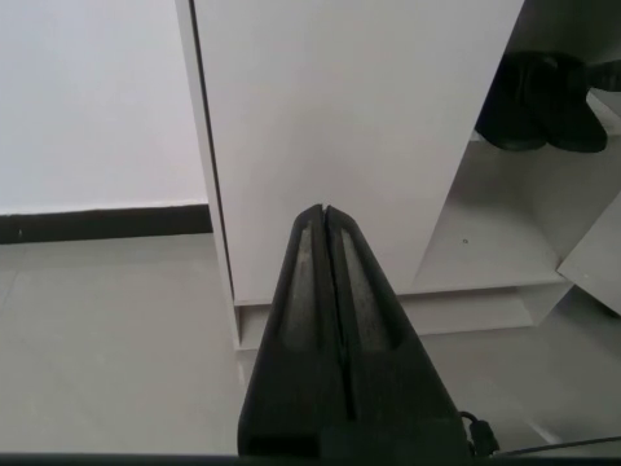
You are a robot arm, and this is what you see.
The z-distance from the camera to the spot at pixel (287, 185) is 37.4 cm.
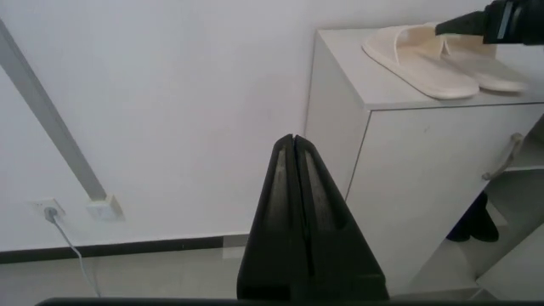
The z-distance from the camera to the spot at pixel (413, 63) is 33.1 cm.
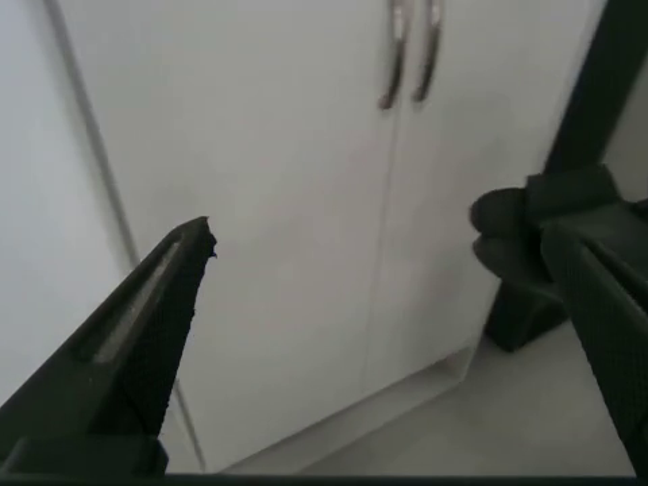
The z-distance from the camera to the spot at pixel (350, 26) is 29.3 cm.
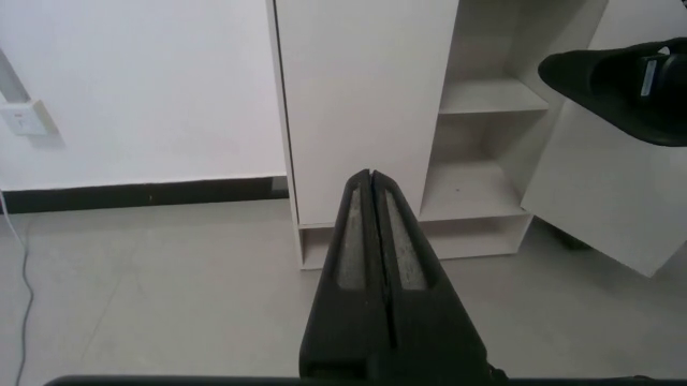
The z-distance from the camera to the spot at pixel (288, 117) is 49.3 cm.
